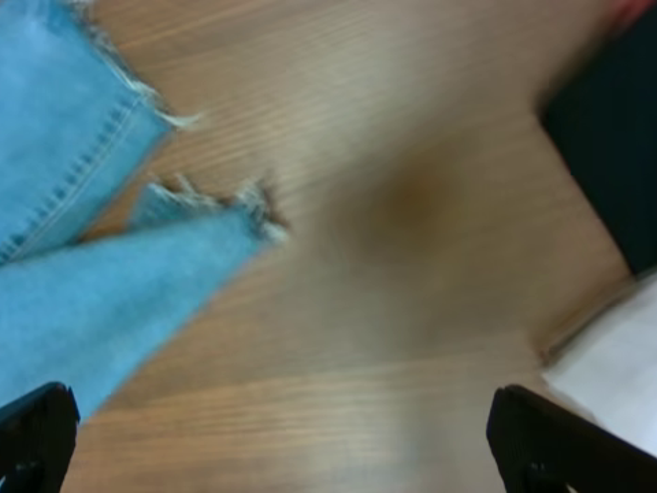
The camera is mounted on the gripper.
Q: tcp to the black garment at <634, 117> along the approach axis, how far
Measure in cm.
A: Around 13.6 centimeters to go.
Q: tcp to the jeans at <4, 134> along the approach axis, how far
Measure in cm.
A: Around 21.5 centimeters to go.
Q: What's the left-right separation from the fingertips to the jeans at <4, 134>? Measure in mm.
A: Just about 181 millimeters left.
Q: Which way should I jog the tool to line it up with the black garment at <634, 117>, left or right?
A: For the black garment at <634, 117>, it's right.
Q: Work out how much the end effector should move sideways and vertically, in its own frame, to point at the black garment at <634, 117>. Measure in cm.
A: Move the gripper 16.0 centimeters right and 4.1 centimeters up.
